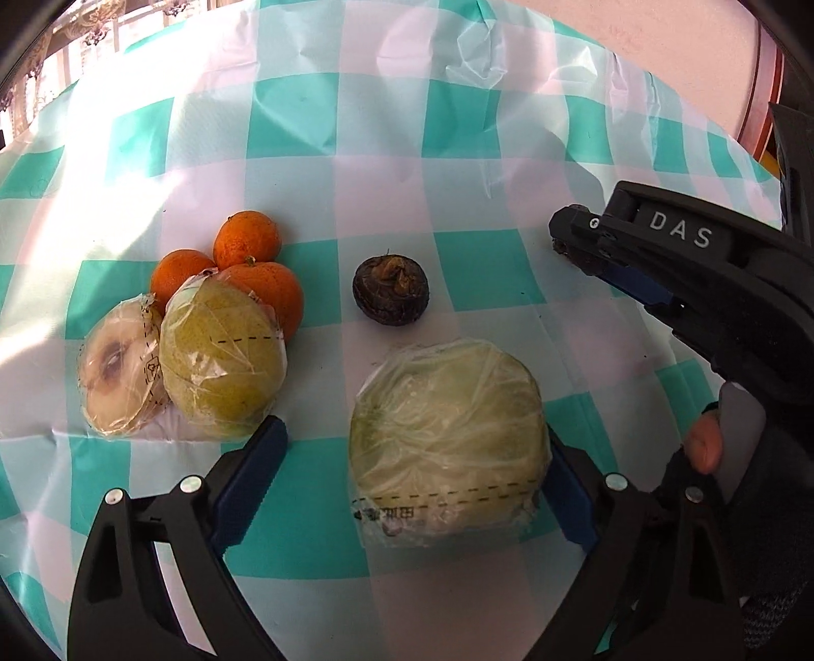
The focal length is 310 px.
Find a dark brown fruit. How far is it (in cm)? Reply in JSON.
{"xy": [391, 288], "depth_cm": 13.8}
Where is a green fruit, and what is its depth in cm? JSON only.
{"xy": [222, 354], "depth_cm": 8.4}
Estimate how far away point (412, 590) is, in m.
0.083
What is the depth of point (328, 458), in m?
0.111
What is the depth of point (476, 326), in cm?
15.1
